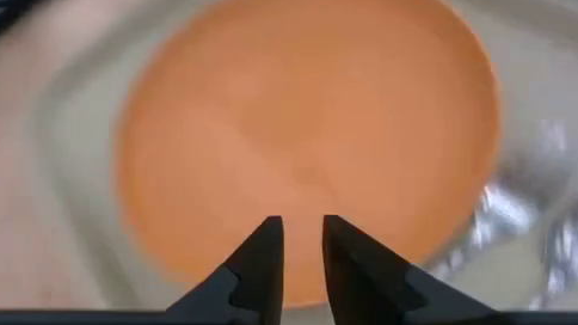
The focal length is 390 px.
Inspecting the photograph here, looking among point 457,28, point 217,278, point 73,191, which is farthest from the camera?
point 73,191

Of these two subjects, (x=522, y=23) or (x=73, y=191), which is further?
(x=73, y=191)

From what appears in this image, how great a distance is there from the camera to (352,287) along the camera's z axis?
3.11 inches

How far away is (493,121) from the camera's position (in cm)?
18.7

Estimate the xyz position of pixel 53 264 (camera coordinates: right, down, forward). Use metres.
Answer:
(-0.157, 0.068, 0.246)

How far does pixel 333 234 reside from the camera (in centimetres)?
9.2

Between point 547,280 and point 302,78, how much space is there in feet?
0.532

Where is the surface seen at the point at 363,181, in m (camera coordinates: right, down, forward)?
(0.039, 0.010, 0.206)

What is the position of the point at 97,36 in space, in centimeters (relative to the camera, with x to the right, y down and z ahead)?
(-16.6, -10.9, 32.3)

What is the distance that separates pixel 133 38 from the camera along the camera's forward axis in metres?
0.313

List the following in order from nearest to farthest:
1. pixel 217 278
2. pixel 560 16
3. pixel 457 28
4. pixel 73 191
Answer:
pixel 217 278, pixel 457 28, pixel 560 16, pixel 73 191

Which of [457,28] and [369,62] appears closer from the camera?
[457,28]

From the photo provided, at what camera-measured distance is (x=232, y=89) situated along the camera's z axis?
0.824 feet

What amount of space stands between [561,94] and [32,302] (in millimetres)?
334

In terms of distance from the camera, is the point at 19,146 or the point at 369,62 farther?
the point at 19,146

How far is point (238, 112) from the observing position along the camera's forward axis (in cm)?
24.5

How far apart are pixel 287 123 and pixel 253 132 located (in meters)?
0.021

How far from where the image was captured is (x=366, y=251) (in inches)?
3.20

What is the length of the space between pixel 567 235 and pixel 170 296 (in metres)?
0.203

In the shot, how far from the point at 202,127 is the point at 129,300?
0.114 metres

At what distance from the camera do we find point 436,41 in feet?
0.679

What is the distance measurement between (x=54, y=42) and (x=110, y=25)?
0.048 m

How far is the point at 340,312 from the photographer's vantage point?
0.088 m
